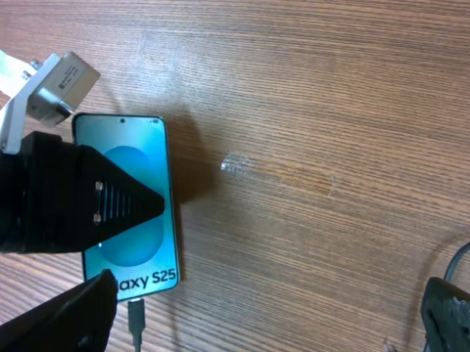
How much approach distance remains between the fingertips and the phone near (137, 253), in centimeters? It's 12.5 centimeters.
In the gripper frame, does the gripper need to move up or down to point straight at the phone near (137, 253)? Go down.
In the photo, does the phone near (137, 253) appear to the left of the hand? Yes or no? yes
